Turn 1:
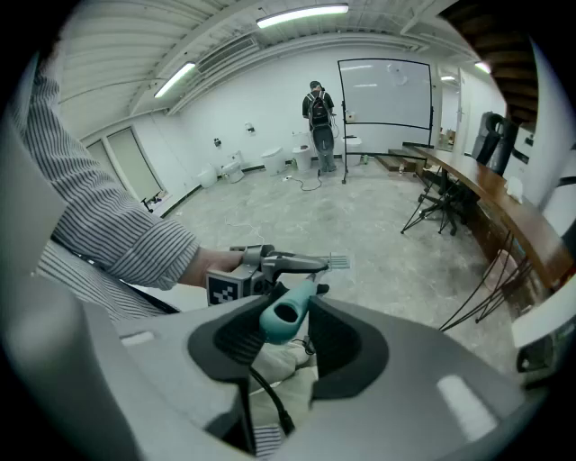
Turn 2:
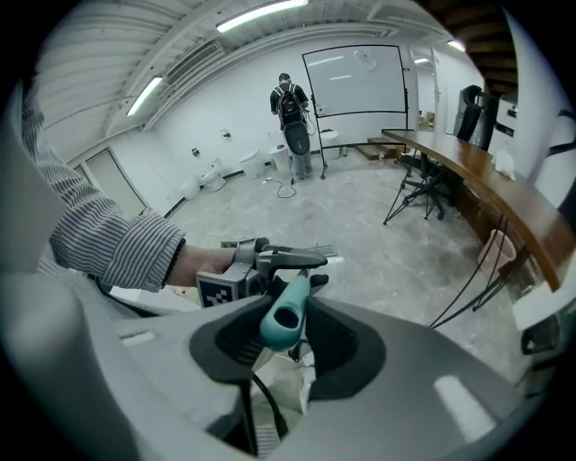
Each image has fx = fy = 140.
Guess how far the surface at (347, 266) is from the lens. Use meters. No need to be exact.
The surface at (347, 266) sits about 0.9 meters away.
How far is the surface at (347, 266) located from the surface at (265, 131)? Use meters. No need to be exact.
Roughly 3.3 meters in a straight line.
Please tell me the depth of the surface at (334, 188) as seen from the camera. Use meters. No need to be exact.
Close to 1.7 meters.
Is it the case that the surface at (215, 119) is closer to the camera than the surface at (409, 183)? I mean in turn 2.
No
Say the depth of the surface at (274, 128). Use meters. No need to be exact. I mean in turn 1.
2.8 meters from the camera.
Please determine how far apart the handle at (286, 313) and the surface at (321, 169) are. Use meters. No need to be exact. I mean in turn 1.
Estimated: 2.8 meters.
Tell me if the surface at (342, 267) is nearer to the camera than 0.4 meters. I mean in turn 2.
No
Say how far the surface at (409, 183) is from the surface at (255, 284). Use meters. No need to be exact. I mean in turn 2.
1.8 meters or so.
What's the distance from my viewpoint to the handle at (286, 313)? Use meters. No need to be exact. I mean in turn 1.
About 0.1 meters from the camera.
